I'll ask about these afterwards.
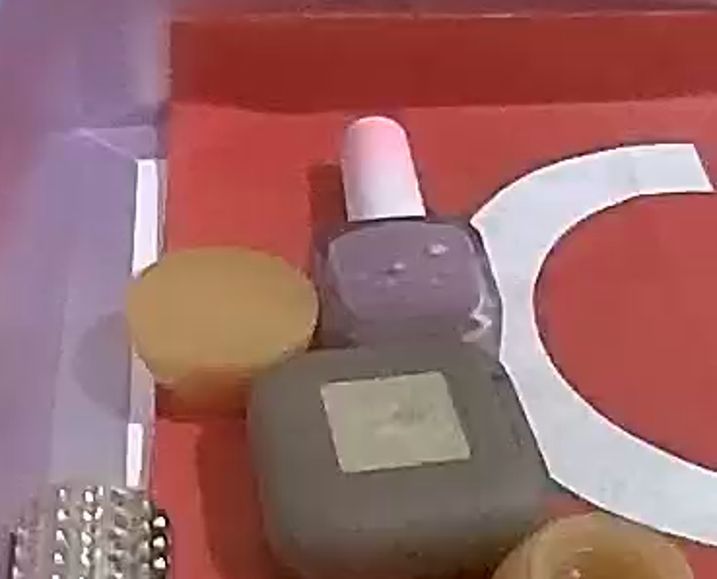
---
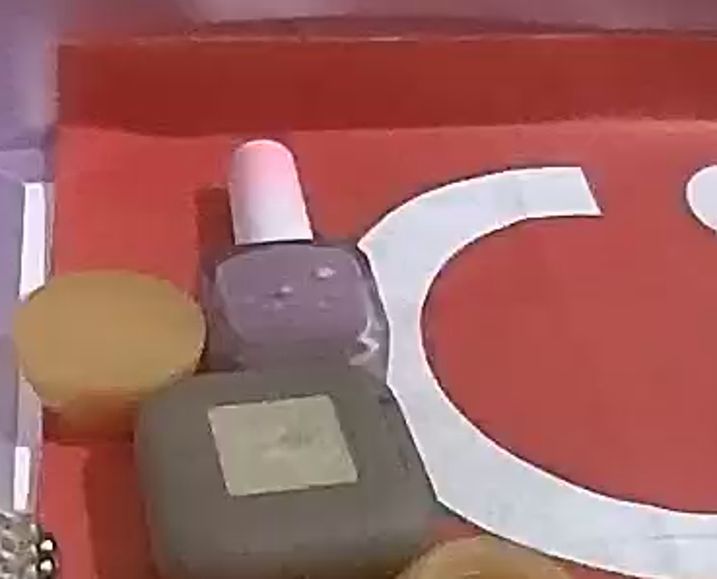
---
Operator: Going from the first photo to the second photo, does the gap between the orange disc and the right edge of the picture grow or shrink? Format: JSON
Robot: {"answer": "grow"}
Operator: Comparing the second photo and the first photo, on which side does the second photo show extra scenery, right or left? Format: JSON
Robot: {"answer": "right"}
